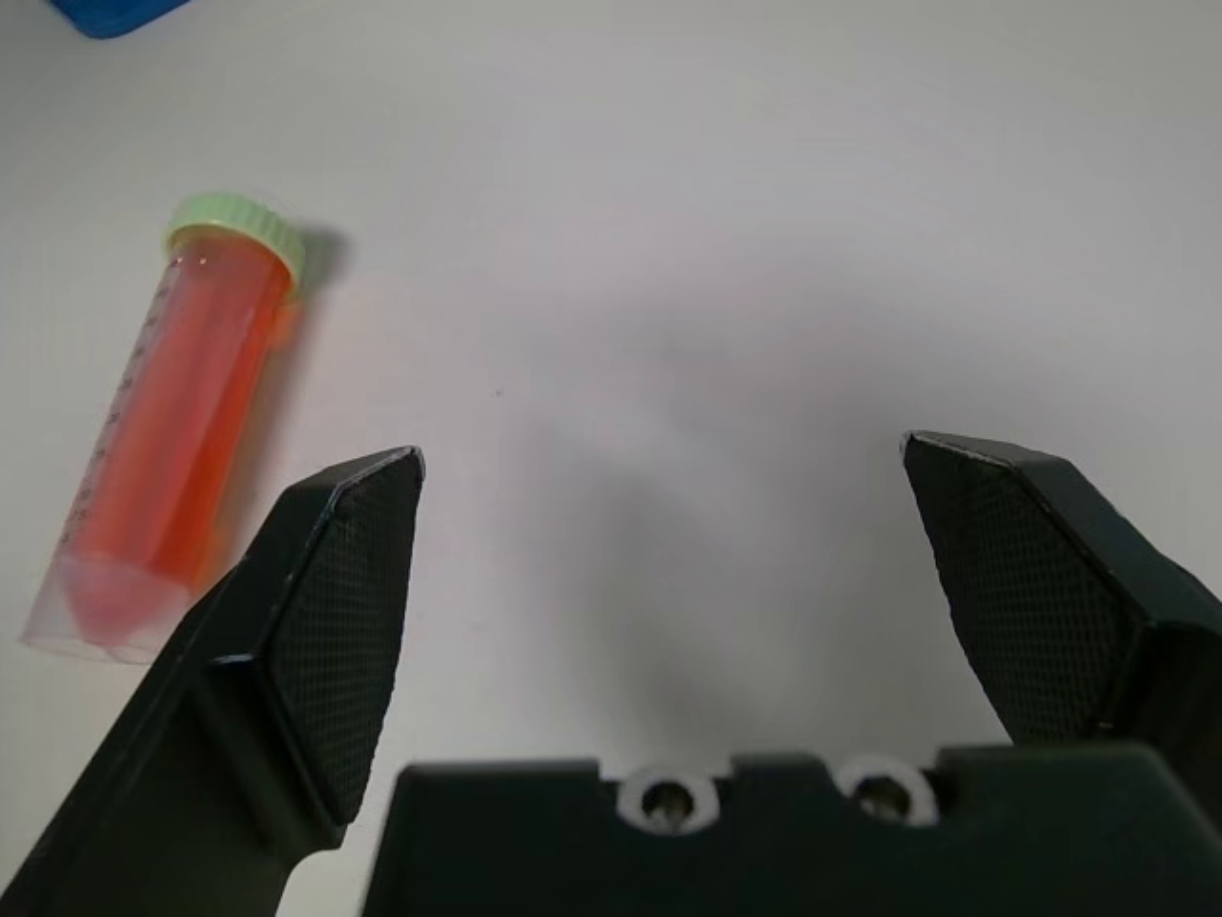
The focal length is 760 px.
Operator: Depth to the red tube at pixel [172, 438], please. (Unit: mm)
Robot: 166
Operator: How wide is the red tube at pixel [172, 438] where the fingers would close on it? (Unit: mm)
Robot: 29
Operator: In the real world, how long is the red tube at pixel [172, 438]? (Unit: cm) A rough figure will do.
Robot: 11
